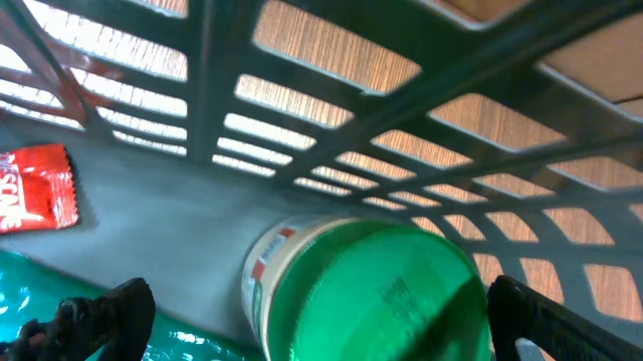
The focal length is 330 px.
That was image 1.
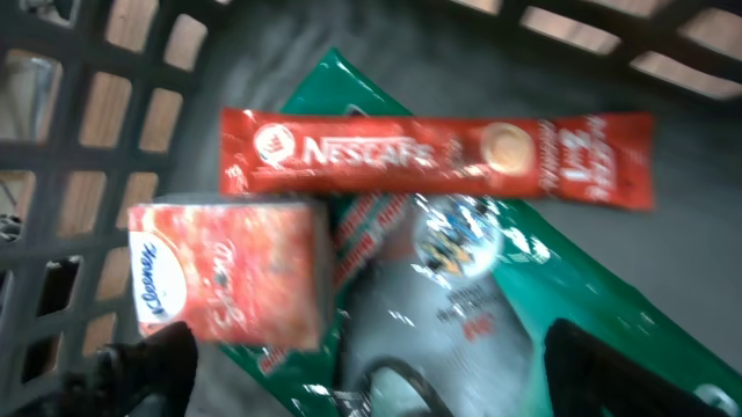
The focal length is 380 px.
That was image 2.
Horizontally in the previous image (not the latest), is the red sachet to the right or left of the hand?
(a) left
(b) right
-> (a)
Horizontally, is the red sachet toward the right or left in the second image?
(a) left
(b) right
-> (b)
